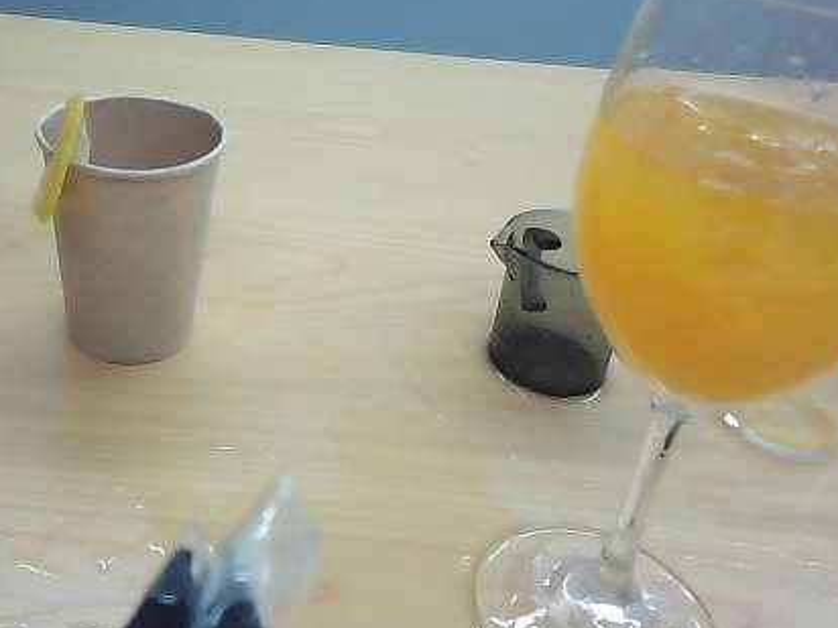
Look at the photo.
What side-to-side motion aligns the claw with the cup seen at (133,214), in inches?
Left: 2.0 inches.
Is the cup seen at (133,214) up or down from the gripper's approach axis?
Down.
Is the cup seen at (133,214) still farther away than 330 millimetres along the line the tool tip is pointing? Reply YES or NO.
NO.
